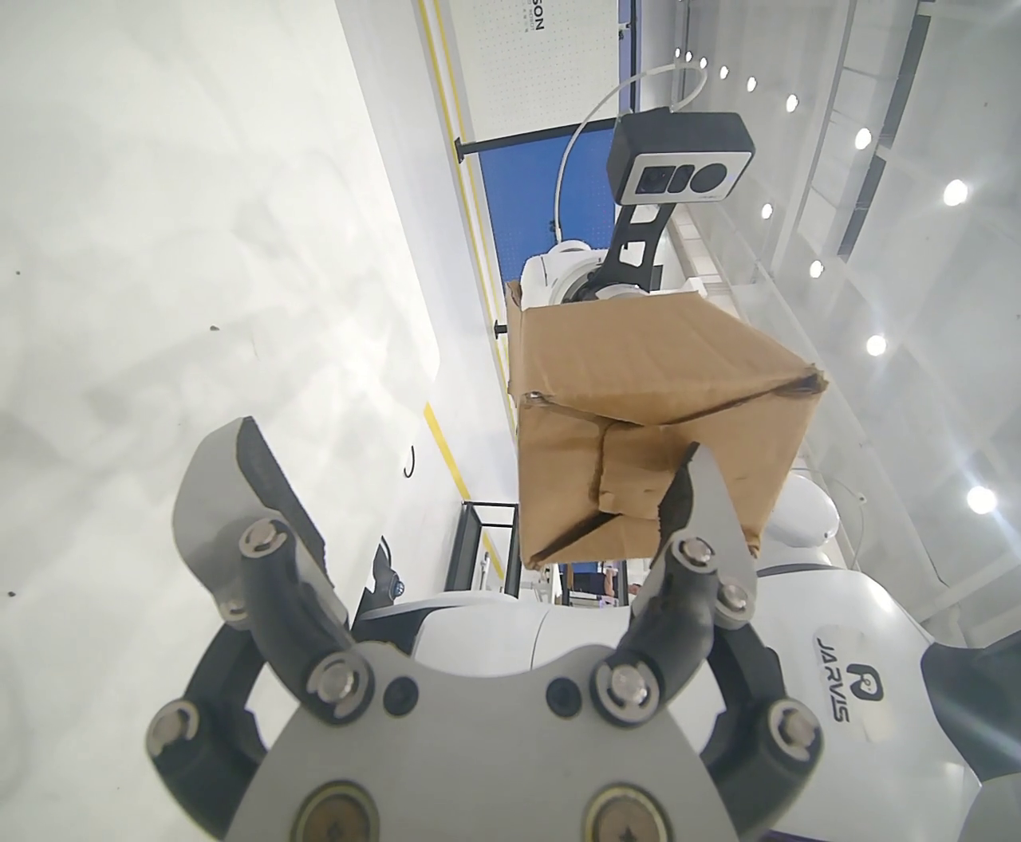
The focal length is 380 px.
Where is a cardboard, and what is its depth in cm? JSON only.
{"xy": [615, 384], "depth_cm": 11.1}
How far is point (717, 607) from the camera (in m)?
0.074
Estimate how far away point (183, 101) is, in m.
0.227
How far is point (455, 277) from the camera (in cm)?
257.0
